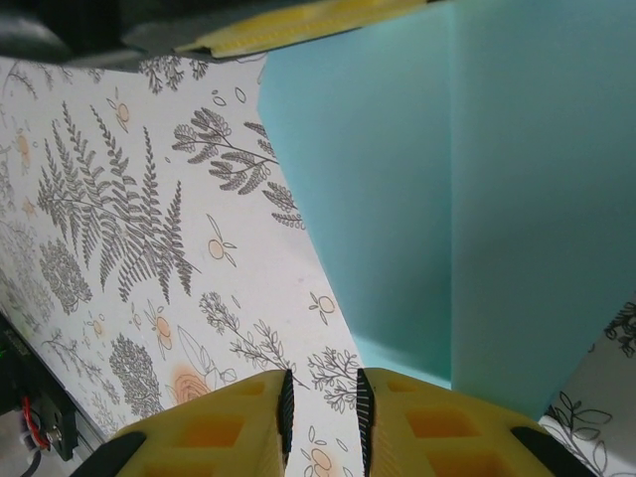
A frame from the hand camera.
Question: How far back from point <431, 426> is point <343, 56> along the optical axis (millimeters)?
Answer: 26 mm

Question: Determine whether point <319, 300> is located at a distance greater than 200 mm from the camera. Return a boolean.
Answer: false

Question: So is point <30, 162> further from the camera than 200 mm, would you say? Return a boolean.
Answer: true

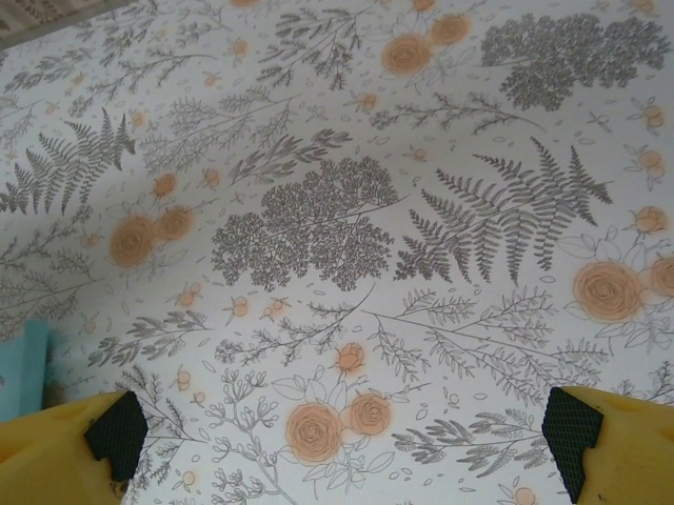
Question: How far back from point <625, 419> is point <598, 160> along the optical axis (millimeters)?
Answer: 216 mm

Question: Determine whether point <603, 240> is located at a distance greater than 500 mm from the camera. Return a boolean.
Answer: false

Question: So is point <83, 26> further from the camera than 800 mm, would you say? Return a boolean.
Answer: false

